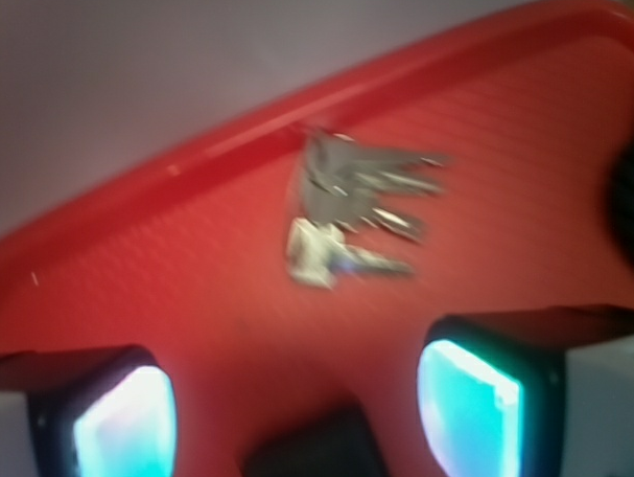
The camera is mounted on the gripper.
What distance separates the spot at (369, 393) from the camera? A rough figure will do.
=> Close to 0.13 m.
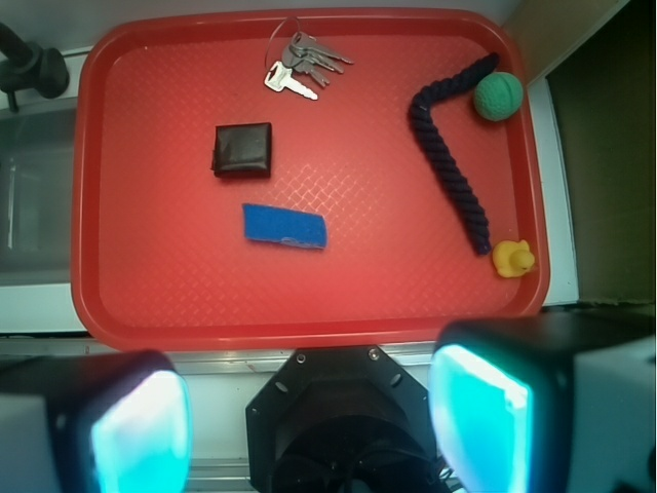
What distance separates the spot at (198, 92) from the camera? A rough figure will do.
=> Close to 0.30 m.
